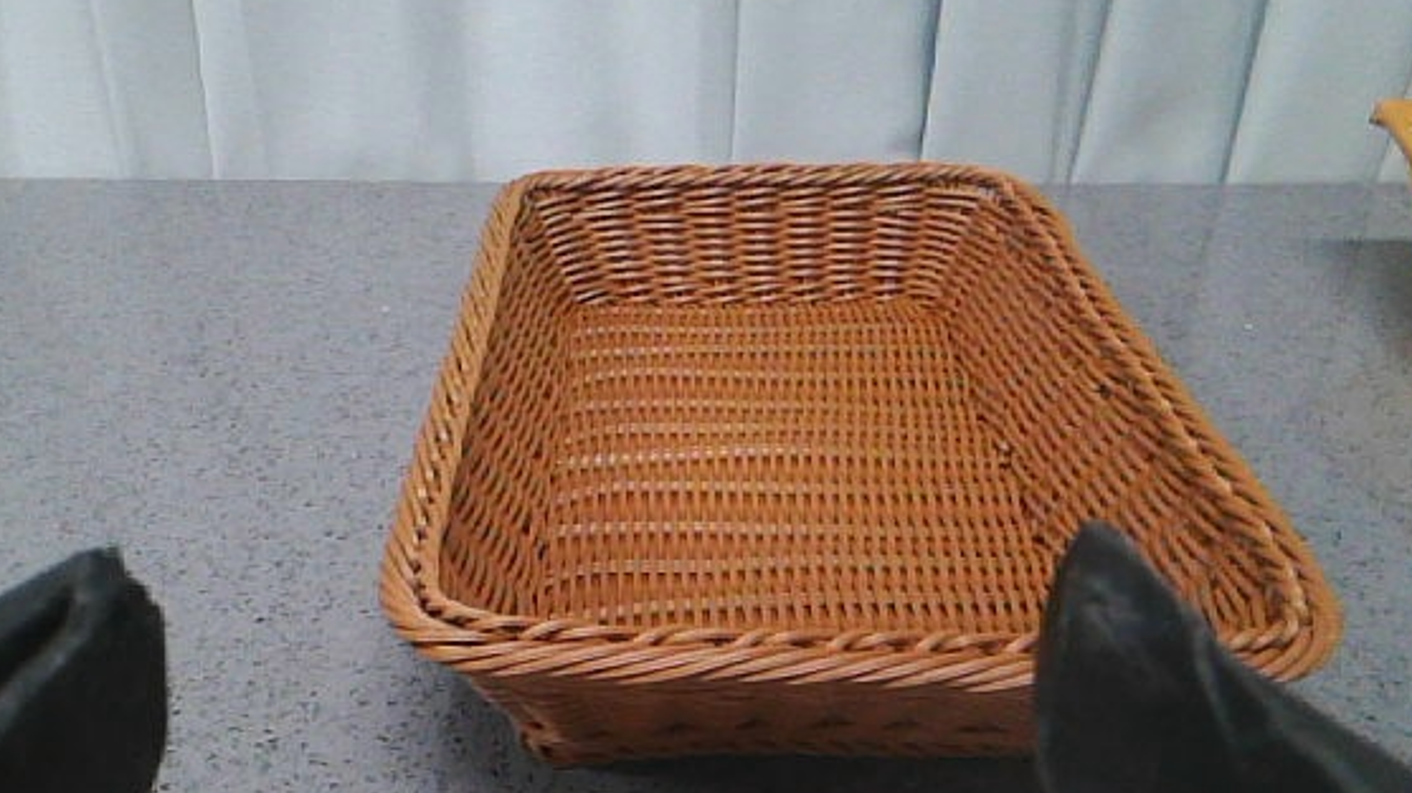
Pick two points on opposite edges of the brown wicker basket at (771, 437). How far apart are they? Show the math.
Physical size ≈ 24.1 cm
Opposite edges: (411, 468), (1233, 452)
Apparent size = √((1233 − 411)² + (468 − 452)²) = 822 px
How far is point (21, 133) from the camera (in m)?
0.744
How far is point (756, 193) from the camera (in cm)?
57.6
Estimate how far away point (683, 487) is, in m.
0.449
